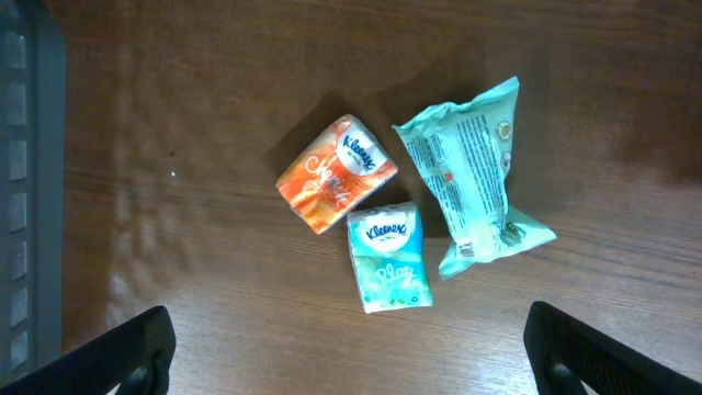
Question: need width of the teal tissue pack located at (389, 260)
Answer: 2.0 inches

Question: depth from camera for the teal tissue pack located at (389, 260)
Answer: 10.0 inches

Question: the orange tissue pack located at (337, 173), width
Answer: 2.1 inches

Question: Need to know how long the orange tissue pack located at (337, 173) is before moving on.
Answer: 3.1 inches

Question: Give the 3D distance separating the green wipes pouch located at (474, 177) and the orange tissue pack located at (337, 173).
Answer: 3.6 inches

